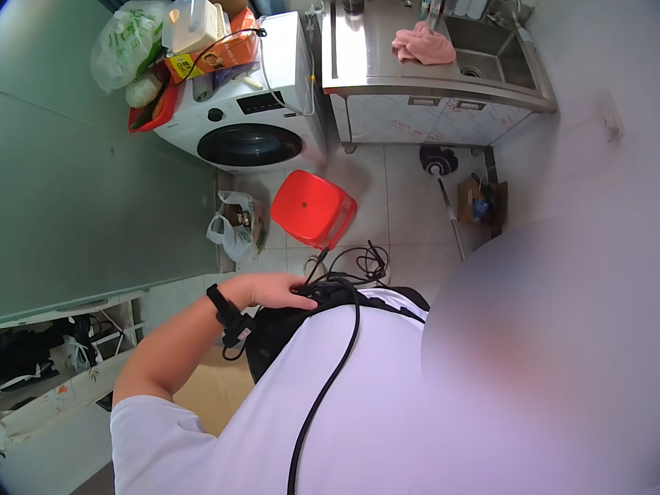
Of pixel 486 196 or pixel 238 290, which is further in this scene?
pixel 486 196

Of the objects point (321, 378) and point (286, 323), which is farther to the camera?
point (286, 323)

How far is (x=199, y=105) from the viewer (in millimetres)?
708

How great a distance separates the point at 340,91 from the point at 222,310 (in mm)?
728

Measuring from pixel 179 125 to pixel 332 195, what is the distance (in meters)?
0.658

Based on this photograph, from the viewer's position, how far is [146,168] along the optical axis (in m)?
0.846

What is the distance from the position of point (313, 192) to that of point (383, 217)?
0.473 m

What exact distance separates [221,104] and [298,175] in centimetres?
45.4

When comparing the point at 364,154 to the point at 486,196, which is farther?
the point at 364,154

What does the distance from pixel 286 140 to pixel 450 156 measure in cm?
88.1

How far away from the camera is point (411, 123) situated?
0.971 m

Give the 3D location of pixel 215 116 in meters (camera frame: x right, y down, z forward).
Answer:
(-0.378, -0.429, 0.754)

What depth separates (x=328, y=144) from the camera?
1389mm

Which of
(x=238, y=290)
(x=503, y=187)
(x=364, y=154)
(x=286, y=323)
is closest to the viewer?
(x=238, y=290)

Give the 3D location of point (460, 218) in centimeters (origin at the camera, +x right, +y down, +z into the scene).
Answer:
(69.1, -15.3, 130.3)

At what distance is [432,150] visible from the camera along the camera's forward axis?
4.296ft

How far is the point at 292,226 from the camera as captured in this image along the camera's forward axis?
112.0 centimetres

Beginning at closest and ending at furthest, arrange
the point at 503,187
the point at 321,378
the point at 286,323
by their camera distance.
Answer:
the point at 321,378 → the point at 286,323 → the point at 503,187

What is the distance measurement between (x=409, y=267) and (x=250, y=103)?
3.503 ft

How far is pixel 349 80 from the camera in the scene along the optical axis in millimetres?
1133

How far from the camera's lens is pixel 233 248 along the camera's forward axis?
1.294 metres

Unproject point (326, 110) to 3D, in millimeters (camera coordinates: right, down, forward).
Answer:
(-23, -698, 1253)

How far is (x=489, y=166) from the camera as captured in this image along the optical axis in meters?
1.247
